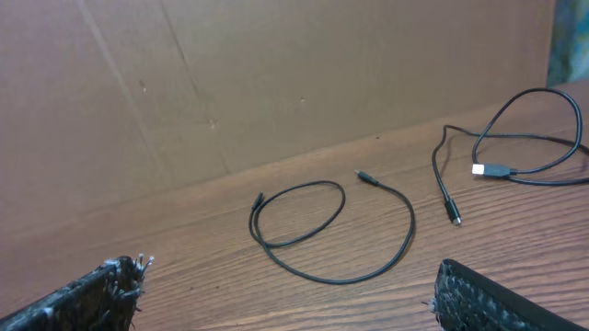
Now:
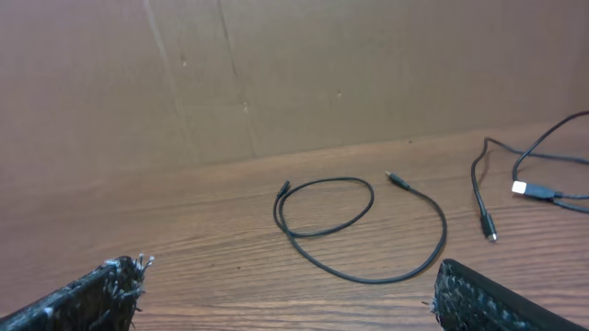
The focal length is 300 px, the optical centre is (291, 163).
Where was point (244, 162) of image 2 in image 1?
[218, 179]
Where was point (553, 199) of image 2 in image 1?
[509, 176]
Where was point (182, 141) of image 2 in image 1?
[153, 166]
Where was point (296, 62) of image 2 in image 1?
[256, 74]
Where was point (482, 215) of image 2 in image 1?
[446, 201]
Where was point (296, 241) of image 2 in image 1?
[272, 252]
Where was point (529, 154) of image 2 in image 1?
[486, 135]
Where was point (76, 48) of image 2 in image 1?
[30, 86]
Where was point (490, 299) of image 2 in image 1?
on the gripper
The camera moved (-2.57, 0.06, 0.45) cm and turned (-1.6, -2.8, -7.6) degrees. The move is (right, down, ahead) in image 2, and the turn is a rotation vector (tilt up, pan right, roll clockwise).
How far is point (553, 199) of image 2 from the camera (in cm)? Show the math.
In image 1: (509, 176)
Lens distortion: small
With the camera's turn undone = (509, 176) rotated by (1.6, 2.8, 7.6) degrees = (528, 199)
Disparity in x = 528 - 553 = -25 px
Pixels from centre = 528 - 291 = 237 px
Depth = (focal length · move right - pixels from centre · move ahead) / disparity = (300 · (-2.57) - 237 · 0.45) / (-25) = (-771 - 106.65) / (-25) = -877.65 / (-25) = 35.1 cm
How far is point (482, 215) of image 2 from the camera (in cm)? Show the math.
In image 1: (446, 201)
Lens distortion: small
With the camera's turn undone = (446, 201) rotated by (1.6, 2.8, 7.6) degrees = (458, 215)
Disparity in x = 458 - 482 = -24 px
Pixels from centre = 458 - 291 = 167 px
Depth = (focal length · move right - pixels from centre · move ahead) / disparity = (300 · (-2.57) - 167 · 0.45) / (-24) = (-771 - 75.15) / (-24) = -846.15 / (-24) = 35.3 cm
